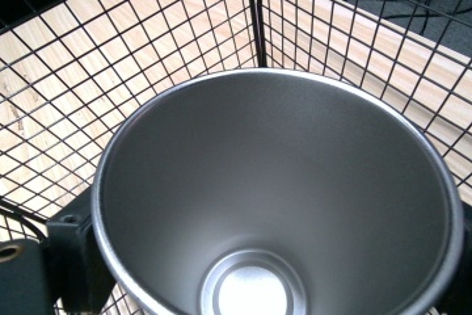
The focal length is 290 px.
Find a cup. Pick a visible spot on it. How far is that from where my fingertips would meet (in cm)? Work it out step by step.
Where the fingertips would meet: pixel (251, 174), depth ≈ 11.2 cm
Cup: pixel (279, 183), depth ≈ 10.4 cm
Forward = object depth - fingertip depth = 10.4 - 11.2 = -0.8 cm
Right of the fingertips ≈ 1.0 cm
Down from the fingertips ≈ 0.3 cm
Distance = √(forward² + right² + down²) = √((-0.8)² + 1.0² + 0.3²) = 1.3 cm
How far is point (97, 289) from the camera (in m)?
0.070
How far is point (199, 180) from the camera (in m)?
0.099
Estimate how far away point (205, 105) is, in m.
0.087
